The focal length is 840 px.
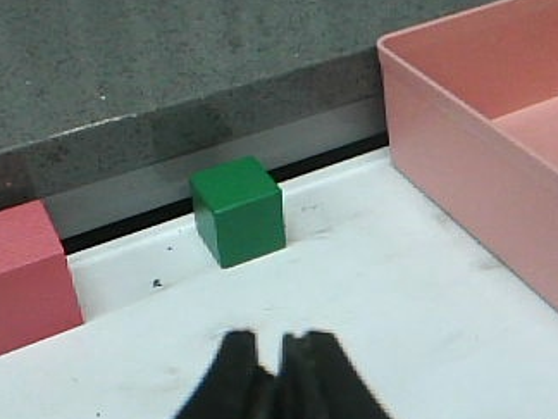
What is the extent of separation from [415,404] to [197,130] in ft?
0.774

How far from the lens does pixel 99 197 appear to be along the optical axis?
0.574m

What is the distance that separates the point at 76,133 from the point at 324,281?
185 mm

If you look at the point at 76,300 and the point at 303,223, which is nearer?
the point at 76,300

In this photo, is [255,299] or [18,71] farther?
[18,71]

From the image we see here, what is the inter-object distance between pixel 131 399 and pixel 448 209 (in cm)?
24.9

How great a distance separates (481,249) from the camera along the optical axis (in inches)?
22.02

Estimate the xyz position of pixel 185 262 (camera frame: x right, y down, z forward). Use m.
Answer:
(-0.064, 0.036, 0.573)

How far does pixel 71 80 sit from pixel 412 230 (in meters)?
0.259

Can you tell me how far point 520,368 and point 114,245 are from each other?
28.4 cm

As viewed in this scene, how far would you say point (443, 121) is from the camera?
542 millimetres

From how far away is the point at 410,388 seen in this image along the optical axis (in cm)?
47.4

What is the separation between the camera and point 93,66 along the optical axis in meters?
0.607

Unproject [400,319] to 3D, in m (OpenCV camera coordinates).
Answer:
(0.074, 0.067, 0.515)

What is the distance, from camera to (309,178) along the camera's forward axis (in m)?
0.638

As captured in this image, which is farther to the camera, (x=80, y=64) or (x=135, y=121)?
(x=80, y=64)

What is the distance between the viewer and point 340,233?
0.584 meters

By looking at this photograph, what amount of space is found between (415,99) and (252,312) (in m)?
0.180

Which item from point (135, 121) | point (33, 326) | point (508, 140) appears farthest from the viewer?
point (135, 121)

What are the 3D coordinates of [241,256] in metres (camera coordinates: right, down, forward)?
(-0.025, 0.031, 0.563)

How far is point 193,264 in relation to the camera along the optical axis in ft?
1.871

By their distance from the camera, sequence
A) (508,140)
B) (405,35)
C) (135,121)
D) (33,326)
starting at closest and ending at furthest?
1. (508,140)
2. (33,326)
3. (135,121)
4. (405,35)

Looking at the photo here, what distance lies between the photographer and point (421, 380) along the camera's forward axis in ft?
1.567
